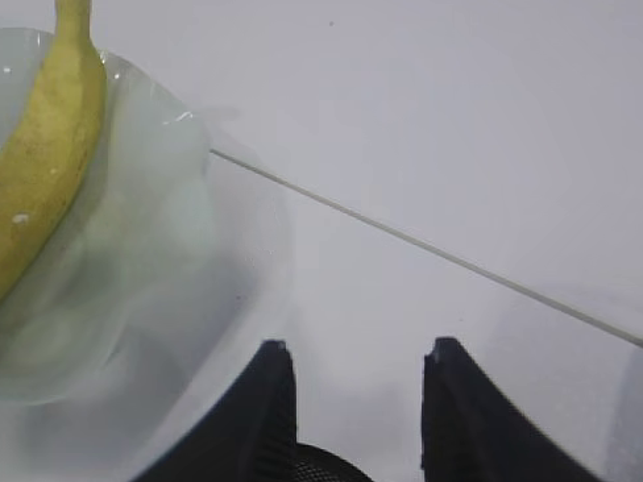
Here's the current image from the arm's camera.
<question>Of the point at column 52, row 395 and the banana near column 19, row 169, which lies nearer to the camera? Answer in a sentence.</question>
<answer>That's the point at column 52, row 395.</answer>
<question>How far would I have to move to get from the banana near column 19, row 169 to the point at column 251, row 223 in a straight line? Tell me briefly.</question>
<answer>~4.6 inches</answer>
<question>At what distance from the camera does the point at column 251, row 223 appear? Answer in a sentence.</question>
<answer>I'd estimate 14.5 inches.</answer>
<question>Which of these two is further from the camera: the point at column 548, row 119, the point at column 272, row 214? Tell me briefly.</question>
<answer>Looks like the point at column 548, row 119.</answer>
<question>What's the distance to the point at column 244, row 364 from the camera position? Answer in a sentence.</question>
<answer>It's about 12.4 inches away.</answer>
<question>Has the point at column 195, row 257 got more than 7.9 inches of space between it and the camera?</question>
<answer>yes</answer>
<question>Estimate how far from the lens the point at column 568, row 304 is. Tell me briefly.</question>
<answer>Looks like 14.3 inches.</answer>
